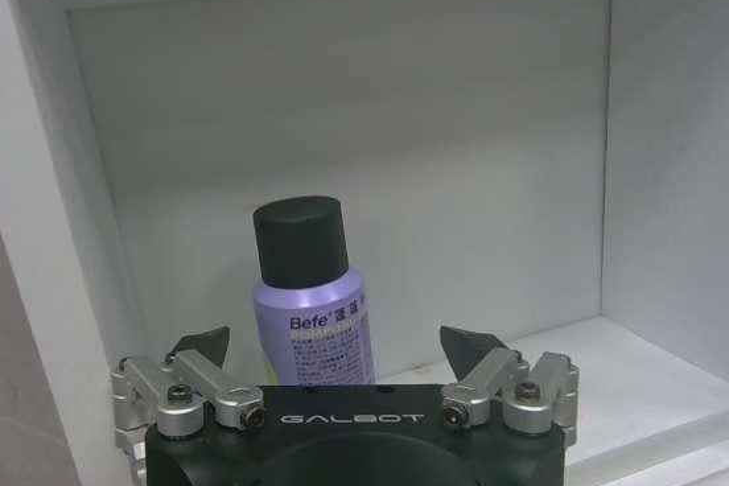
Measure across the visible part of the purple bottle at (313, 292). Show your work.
Actual size ≈ 4.2 cm
Edge pixels: (253, 301), (362, 286)
Apparent size = sqrt((362 - 253)^2 + (301 - 286)^2) = 110 px
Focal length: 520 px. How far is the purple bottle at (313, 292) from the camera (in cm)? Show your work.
Distance = focal length * actual size / apparent size = 520 * 4.2 / 110 = 19.9 cm
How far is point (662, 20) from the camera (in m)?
0.25
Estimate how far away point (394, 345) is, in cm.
29.3
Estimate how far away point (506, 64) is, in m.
0.27
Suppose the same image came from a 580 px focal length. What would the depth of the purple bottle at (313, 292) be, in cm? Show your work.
Distance = focal length * actual size / apparent size = 580 * 4.2 / 110 = 22.1 cm
